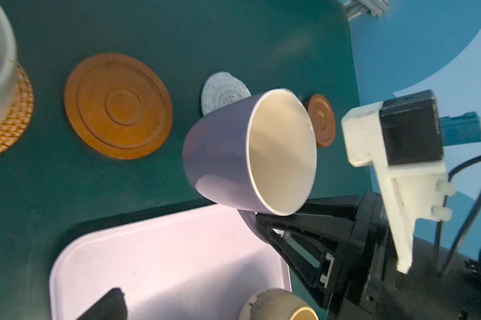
**Question:** What's the overall length of the lavender mug at <218, 158>? Tell me briefly.
**Answer:** 0.113 m.

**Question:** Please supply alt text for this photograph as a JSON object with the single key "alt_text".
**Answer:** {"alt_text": "A black gripper holding a lavender cup over a dark green surface with a pale tray and round, flat objects."}

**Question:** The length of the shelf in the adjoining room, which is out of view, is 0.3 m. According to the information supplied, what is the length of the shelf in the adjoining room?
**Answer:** 0.3 m

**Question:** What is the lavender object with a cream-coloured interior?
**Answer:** A cup or mug

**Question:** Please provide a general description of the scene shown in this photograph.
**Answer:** A black gripper holds a lavender cup with a cream interior above a dark green surface. A pale, pinkish-white tray lies below it, and several round, flat objects in brown and grey are arranged nearby. Part of a blue and white area is visible beyond the edge of the green surface.

**Question:** How far does the camera sit from the tray at <148, 255>? Tell me briefly.
**Answer:** The camera is 0.276 m from the tray at <148, 255>.

